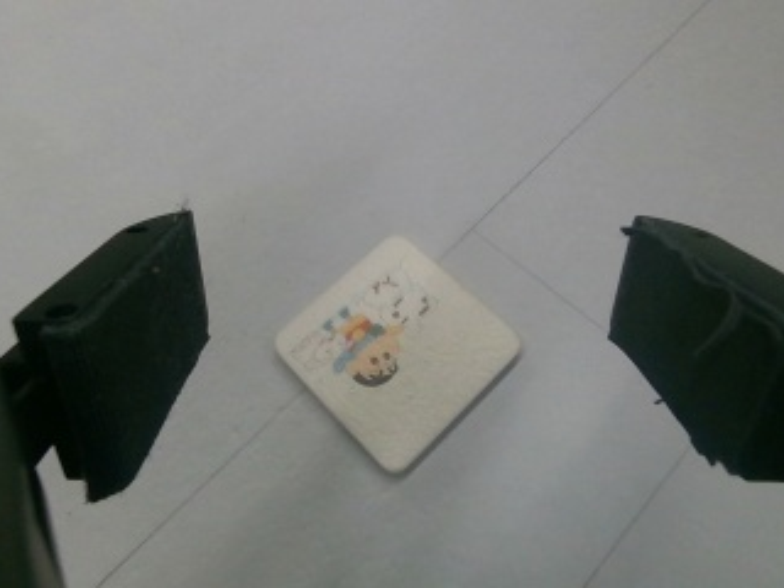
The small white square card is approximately fifty-six millimetres in width.
